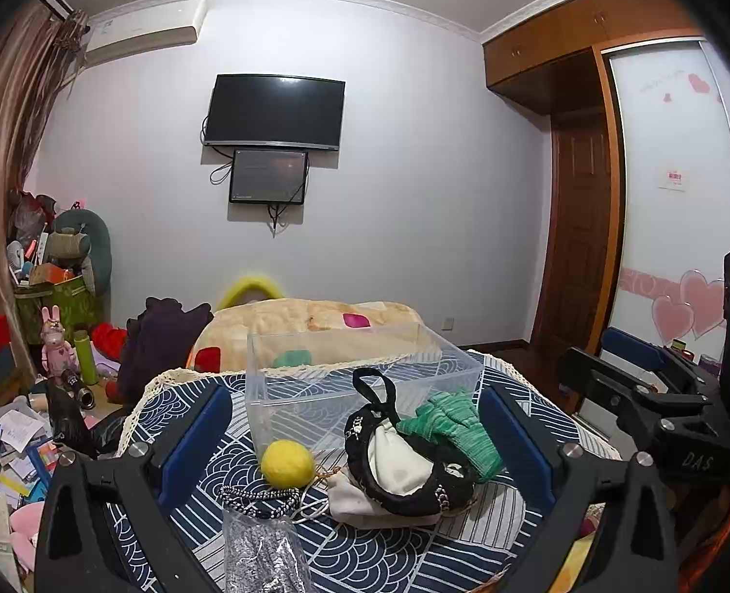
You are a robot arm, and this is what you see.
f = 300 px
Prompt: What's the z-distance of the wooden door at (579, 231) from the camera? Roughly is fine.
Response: Somewhere near 1747 millimetres.

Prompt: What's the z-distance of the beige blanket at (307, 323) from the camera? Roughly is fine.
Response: Somewhere near 840 millimetres.

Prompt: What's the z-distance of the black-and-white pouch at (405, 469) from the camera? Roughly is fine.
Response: Somewhere near 184 millimetres.

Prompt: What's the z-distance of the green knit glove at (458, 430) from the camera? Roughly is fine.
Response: Somewhere near 224 millimetres.

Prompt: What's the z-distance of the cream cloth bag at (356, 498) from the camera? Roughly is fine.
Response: Somewhere near 182 millimetres.

